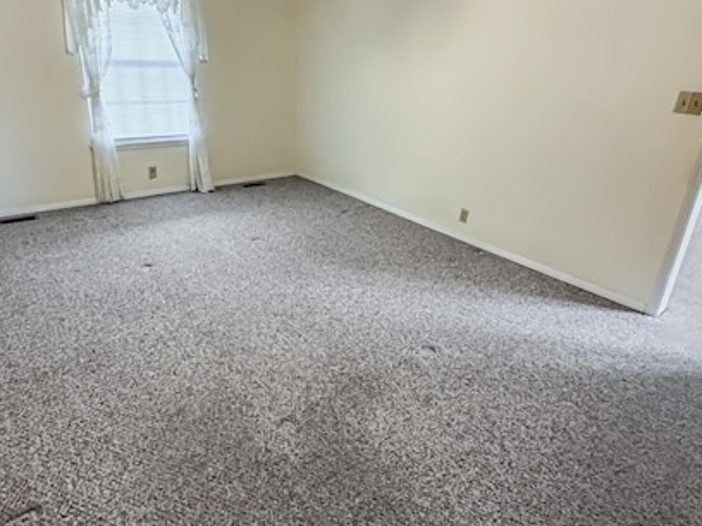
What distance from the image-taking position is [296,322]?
2.56 meters

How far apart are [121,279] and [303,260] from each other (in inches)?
46.9

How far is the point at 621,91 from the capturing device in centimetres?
269

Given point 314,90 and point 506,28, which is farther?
point 314,90

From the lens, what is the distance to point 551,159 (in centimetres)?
311

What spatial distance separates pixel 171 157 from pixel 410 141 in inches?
91.8

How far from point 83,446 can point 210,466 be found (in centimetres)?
49

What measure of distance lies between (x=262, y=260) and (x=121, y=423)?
1.61 m

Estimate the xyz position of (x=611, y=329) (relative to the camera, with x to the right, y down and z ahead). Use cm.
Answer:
(146, 36, 268)

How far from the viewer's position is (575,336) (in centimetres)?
259

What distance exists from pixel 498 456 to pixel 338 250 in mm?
2002

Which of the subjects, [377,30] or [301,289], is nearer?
[301,289]

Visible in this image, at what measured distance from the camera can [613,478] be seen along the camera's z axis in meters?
1.73

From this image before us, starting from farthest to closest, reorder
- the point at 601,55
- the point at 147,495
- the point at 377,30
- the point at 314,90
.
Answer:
the point at 314,90
the point at 377,30
the point at 601,55
the point at 147,495

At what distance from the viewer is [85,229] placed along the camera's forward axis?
3.56m

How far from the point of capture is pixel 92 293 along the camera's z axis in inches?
106

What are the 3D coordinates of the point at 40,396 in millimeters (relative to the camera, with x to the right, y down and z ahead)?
(-1292, 547, 1915)

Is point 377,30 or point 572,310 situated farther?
point 377,30

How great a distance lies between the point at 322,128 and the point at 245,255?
216 cm

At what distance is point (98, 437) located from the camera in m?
1.75

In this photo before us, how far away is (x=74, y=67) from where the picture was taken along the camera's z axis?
3.65m

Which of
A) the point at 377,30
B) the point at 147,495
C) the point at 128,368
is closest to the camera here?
the point at 147,495

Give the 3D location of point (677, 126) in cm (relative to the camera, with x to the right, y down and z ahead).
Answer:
(176, -75, 253)
